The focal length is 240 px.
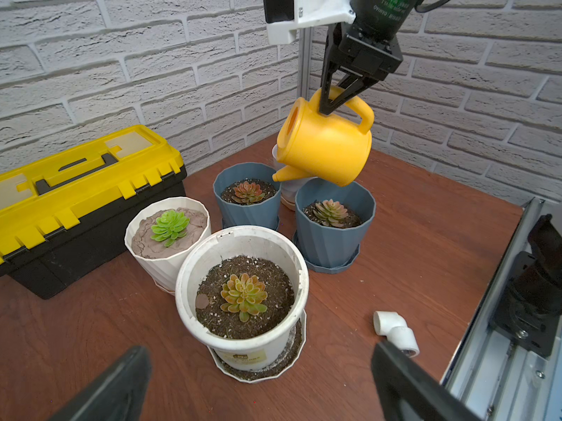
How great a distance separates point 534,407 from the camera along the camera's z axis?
0.330m

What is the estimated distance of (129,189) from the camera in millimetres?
432

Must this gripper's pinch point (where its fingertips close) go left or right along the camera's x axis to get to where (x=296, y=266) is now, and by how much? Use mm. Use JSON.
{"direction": "right", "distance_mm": 27}

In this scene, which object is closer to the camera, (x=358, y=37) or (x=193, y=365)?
(x=358, y=37)

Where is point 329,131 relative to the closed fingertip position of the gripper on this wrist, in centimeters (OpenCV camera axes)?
(7.2, -15.2, 23.5)

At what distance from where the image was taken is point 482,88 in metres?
0.607

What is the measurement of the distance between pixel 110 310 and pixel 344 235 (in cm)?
42.9

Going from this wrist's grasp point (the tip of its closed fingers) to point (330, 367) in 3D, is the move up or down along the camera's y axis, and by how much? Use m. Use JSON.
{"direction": "down", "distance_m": 0.167}

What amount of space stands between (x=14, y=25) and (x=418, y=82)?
0.879 metres

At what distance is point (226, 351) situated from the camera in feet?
0.780

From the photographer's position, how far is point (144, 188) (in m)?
0.456

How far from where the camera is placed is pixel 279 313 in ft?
1.018

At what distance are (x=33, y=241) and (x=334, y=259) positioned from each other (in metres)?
0.502

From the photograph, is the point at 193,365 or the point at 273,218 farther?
the point at 273,218

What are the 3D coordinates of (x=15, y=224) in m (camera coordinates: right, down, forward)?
(-0.406, 0.019, 0.329)

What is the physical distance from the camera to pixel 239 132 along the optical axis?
0.827 m

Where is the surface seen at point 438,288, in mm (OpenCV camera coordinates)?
(286, 134, 453)

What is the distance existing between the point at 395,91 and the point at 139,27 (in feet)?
2.240

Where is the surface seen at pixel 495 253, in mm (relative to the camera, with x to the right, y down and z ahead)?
(433, 82, 514)

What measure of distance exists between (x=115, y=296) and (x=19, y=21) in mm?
475

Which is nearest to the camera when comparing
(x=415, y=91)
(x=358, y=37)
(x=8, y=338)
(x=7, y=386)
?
(x=358, y=37)

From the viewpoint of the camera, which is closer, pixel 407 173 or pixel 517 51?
pixel 517 51

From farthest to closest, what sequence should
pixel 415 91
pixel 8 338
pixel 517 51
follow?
pixel 415 91 → pixel 517 51 → pixel 8 338

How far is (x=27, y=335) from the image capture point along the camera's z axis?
1.190 ft

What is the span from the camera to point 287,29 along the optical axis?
0.837ft

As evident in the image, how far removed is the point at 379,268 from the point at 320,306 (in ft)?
0.484

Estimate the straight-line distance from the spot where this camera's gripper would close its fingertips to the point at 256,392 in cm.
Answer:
30.0
